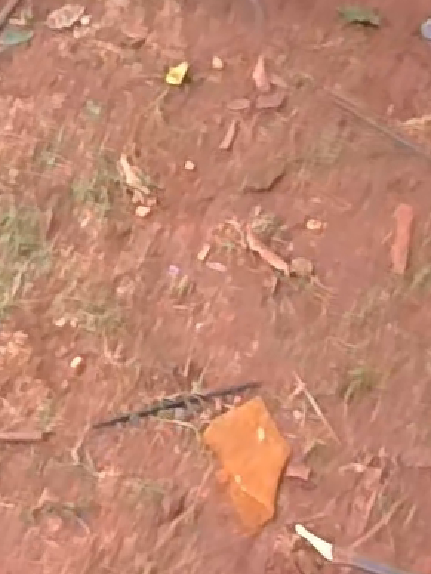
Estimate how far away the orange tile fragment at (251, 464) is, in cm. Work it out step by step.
Edge pixels: (219, 414), (271, 519)
True size ≈ 12.7 cm
Size in pixels = √((271 - 219)² + (519 - 414)²) = 117 px
Focal length ≈ 840 px
Distance = focal length × true size / size in pixels = 840 × 12.7 / 117 = 91.2 cm
